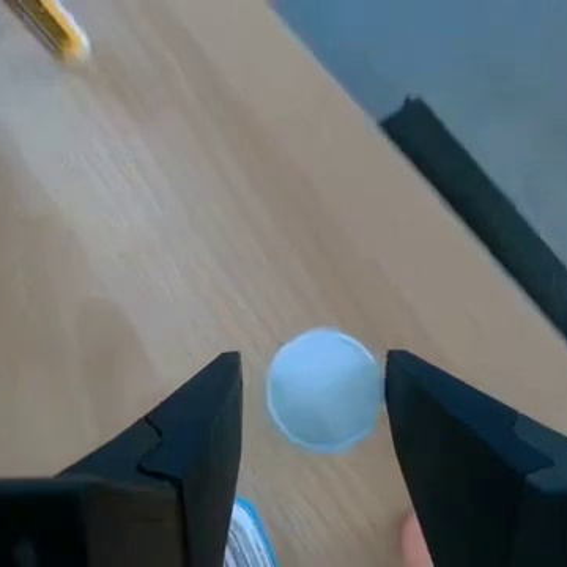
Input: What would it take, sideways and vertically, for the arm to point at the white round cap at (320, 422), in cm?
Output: left: 0.1 cm; down: 0.9 cm
